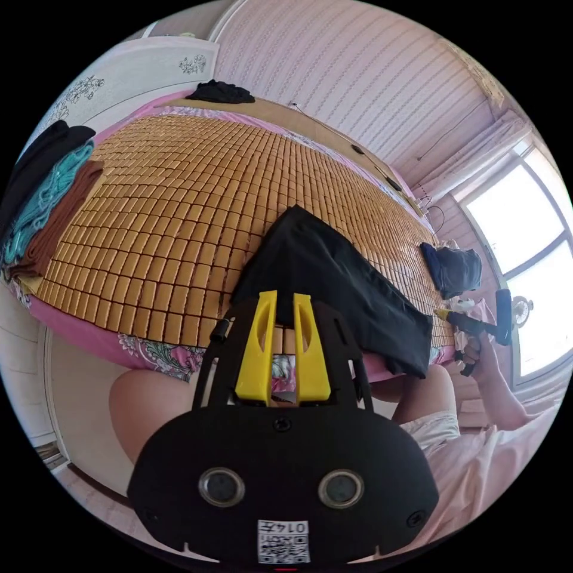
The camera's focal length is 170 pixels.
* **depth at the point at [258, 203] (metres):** 0.32
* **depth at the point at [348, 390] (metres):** 0.06
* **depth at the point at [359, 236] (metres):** 0.45
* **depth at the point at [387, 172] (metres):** 1.07
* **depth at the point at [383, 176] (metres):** 0.93
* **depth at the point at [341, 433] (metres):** 0.04
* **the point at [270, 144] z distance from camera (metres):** 0.47
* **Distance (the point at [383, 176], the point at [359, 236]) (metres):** 0.96
